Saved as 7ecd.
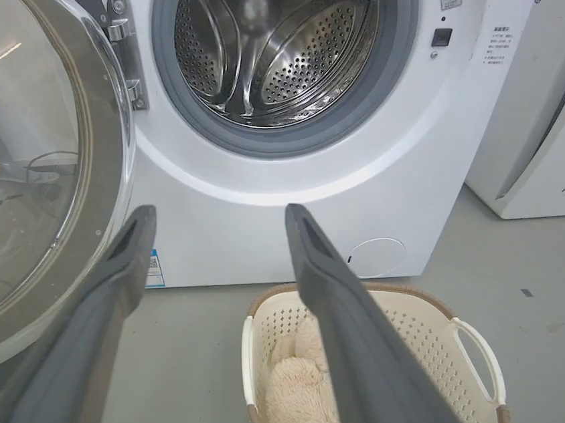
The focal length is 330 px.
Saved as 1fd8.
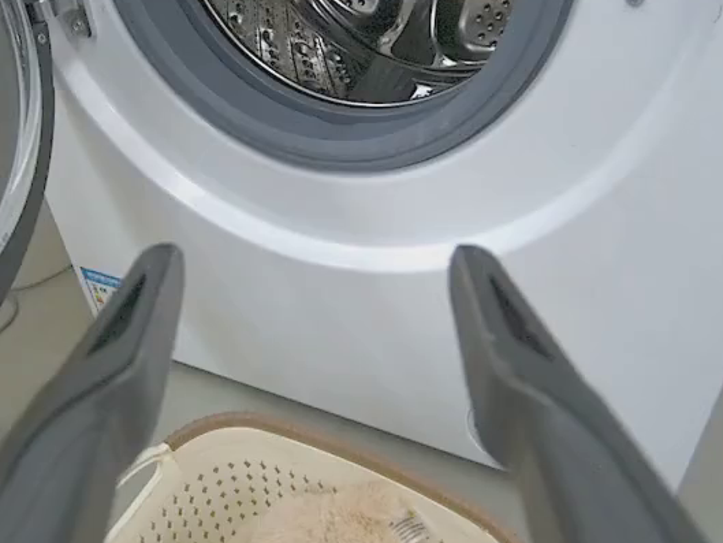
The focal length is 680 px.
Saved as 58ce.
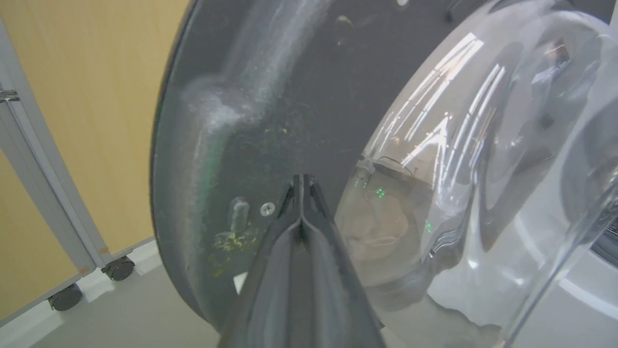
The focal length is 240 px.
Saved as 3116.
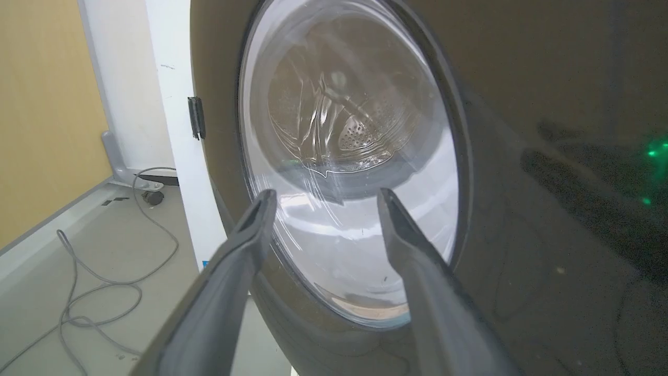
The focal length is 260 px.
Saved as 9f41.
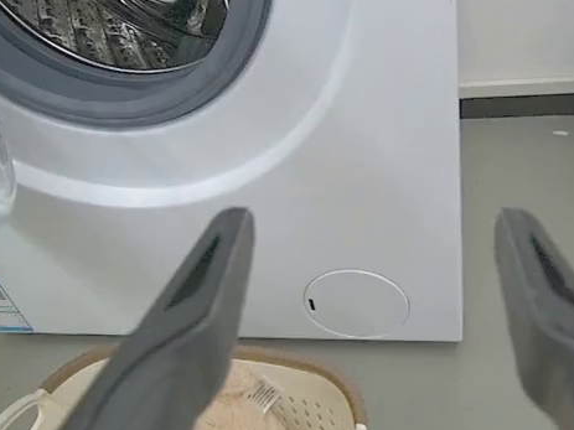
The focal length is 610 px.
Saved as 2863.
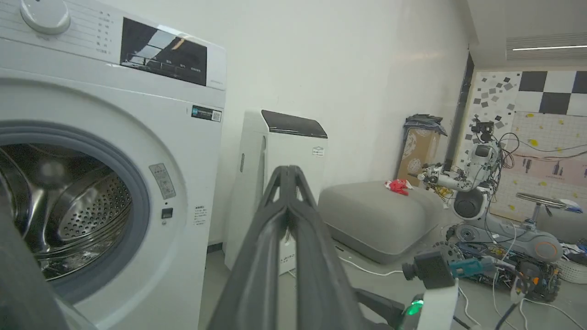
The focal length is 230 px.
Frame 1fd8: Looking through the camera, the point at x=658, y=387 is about 20 inches away.
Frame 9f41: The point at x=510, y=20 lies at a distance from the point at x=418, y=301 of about 20 inches.
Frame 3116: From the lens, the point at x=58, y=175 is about 30 inches away.
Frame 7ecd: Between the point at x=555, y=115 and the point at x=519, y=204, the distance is 9 inches.
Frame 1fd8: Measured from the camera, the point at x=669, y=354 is 19 inches away.
